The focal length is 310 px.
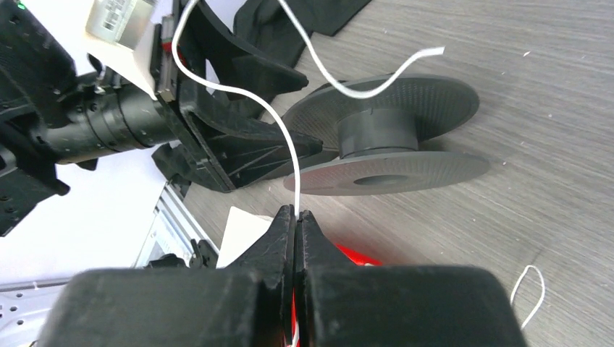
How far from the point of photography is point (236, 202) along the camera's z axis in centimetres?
60.8

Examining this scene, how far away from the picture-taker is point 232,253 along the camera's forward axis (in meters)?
0.506

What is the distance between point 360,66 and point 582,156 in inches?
11.61

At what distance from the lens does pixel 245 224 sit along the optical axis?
48.0 cm

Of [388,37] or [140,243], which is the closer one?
[388,37]

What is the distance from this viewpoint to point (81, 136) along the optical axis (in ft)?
0.708

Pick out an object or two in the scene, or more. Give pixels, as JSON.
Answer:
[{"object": "thin white cable", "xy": [293, 153]}]

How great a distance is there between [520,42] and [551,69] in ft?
0.153

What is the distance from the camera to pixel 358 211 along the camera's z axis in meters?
0.445

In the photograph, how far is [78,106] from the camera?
21.1 centimetres

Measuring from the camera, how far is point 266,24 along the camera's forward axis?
58.6 centimetres

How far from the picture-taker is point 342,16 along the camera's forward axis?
501 mm

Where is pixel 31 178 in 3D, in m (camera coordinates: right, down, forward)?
(-0.186, 0.001, 0.212)

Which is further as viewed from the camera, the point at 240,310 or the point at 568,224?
the point at 568,224

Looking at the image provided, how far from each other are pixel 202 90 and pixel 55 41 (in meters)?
0.099

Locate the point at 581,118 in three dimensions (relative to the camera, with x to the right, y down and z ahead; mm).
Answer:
(276, -58, 307)

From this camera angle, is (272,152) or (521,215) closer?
(272,152)

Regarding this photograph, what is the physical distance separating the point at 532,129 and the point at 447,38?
15.6cm
